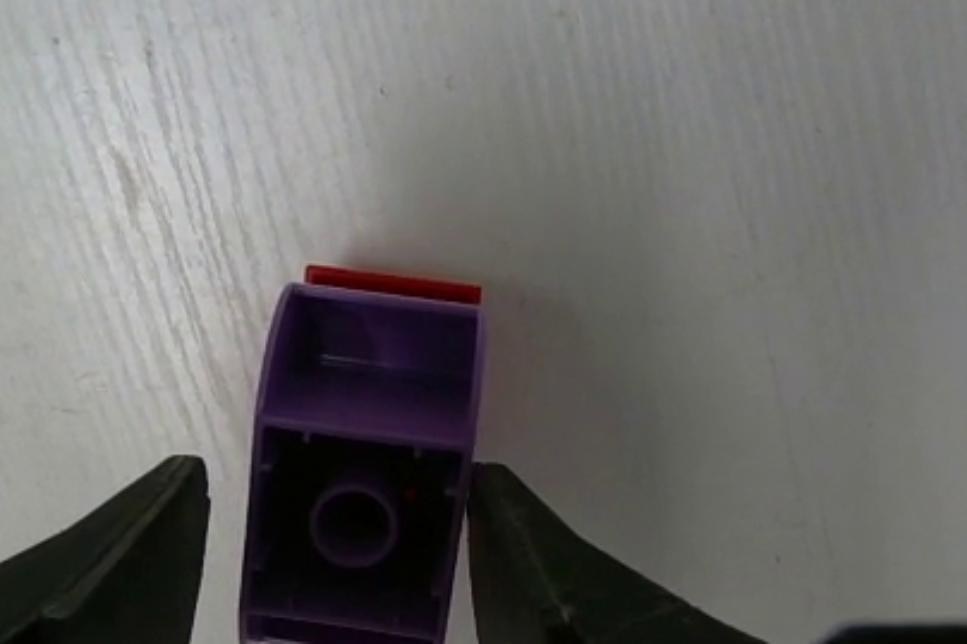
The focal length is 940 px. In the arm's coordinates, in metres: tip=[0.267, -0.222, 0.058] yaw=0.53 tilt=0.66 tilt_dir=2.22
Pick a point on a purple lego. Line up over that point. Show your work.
Purple lego: at (357, 513)
Where the gripper would land: (333, 483)
Offset right in the image ≈ 0.004 m
Offset up in the image ≈ -0.003 m
Image right, in the arm's axes = (cos(yaw), sin(yaw)) = (cos(0.53), sin(0.53)) = (0.863, 0.506)
Image up, in the arm's axes = (-sin(yaw), cos(yaw)) = (-0.506, 0.863)
Move = offset right * image right + offset up * image up = 0.004 * (0.863, 0.506) + (-0.003) * (-0.506, 0.863) = (0.005, -0.001) m
Target = tip + move = (0.267, -0.222) + (0.005, -0.001) = (0.272, -0.223) m
Length of the move = sqrt(0.005^2 + (-0.001)^2) = 0.005 m
Lined up before the move (within 0.02 m)? 0.005 < 0.02, so yes
